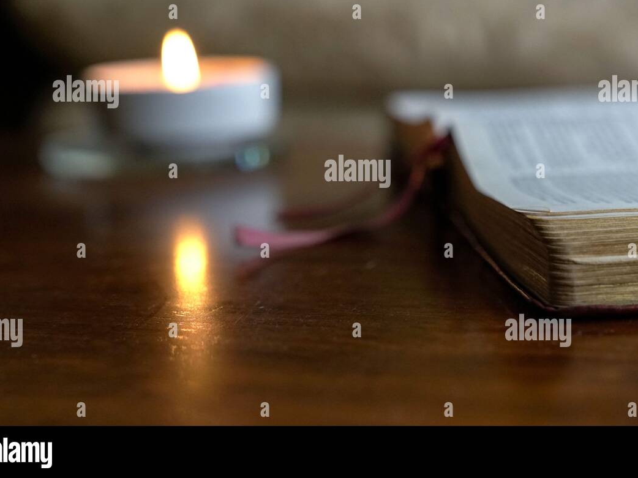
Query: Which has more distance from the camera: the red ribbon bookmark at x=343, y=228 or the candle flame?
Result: the candle flame
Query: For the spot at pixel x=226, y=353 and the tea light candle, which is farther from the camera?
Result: the tea light candle
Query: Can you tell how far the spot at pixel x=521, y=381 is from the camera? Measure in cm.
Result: 21.4 cm
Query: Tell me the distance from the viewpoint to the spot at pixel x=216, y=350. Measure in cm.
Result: 22.6 cm
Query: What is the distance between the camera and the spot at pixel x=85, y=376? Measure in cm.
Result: 21.9 cm
